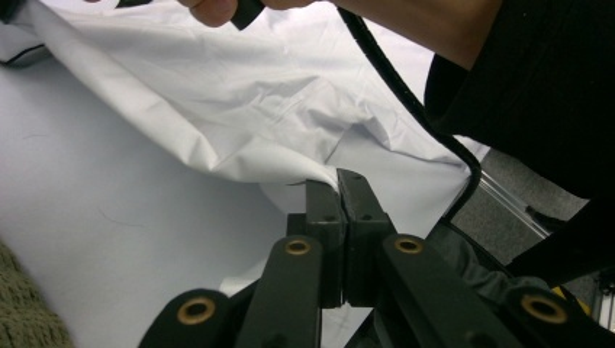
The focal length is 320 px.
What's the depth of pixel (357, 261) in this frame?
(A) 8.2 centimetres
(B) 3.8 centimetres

A

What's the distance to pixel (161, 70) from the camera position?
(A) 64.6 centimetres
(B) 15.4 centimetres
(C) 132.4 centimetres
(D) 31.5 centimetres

D

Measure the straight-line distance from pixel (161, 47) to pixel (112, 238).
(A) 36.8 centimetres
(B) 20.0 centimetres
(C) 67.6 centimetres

B

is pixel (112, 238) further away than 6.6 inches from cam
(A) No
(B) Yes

B

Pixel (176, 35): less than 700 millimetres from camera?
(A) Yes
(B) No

A

